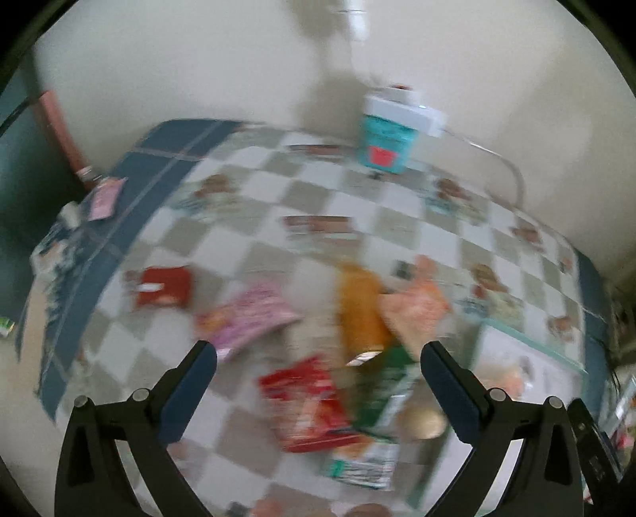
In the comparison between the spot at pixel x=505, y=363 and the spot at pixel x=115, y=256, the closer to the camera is the spot at pixel x=505, y=363.
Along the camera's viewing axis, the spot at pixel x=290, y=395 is 0.184 m out.
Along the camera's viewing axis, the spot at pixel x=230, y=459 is 0.181 m out.
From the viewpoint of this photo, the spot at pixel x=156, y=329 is 0.239 m away.
